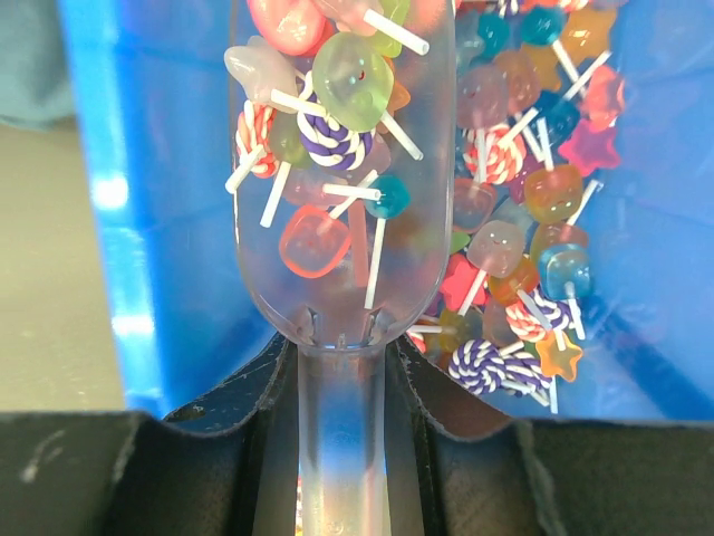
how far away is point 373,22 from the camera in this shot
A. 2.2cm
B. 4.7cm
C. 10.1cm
C.
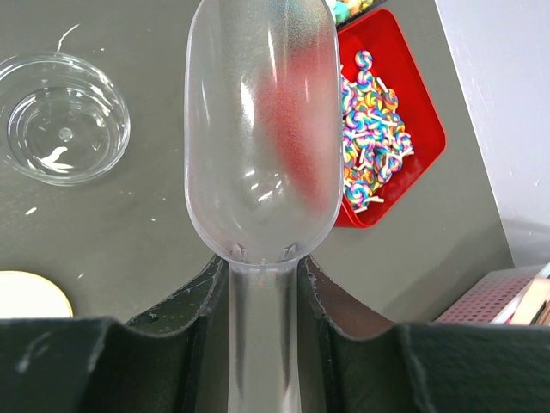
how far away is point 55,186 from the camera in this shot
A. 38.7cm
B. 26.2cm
B.
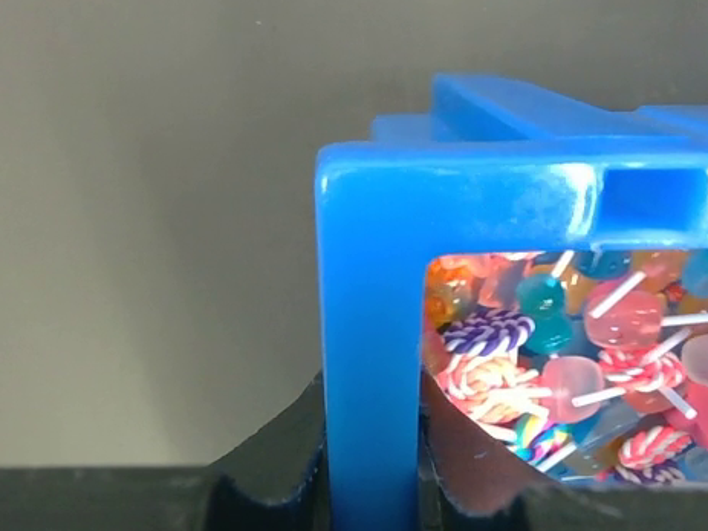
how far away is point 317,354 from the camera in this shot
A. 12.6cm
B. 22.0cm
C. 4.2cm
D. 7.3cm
B.
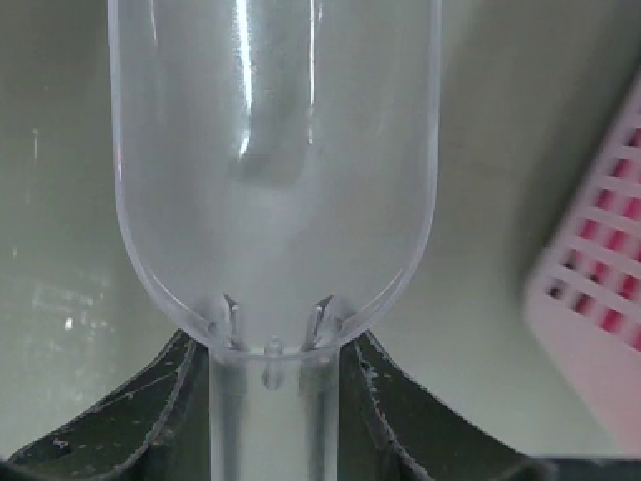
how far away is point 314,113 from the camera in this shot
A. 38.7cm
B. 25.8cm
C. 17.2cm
C.
